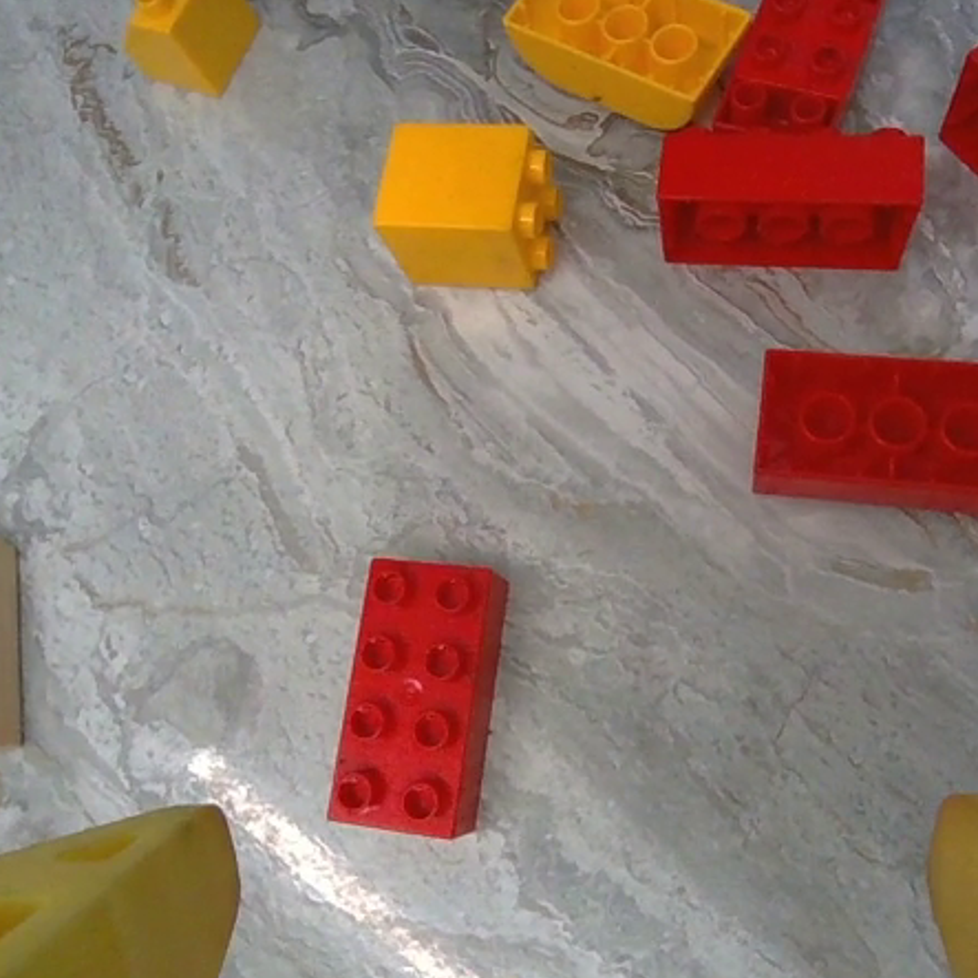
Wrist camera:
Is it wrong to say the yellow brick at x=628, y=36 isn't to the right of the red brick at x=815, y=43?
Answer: no
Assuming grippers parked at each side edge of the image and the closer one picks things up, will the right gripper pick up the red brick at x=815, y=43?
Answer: yes
